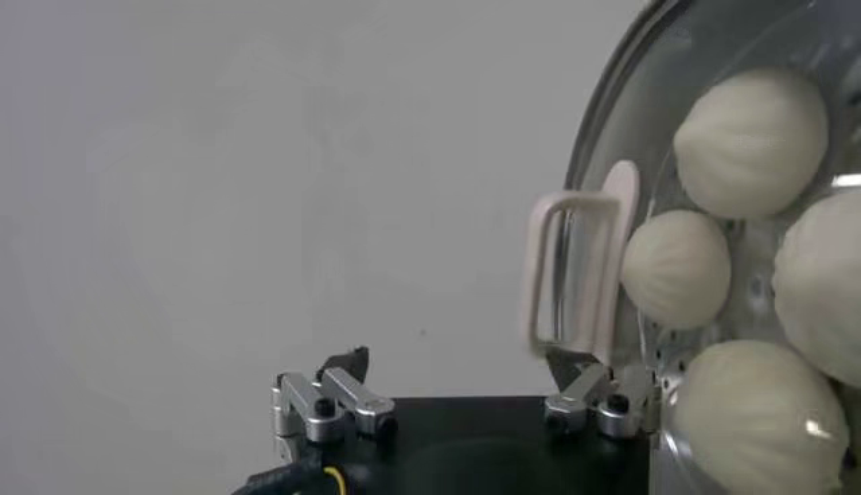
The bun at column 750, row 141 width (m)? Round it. 0.07
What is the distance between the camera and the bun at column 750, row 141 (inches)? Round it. 8
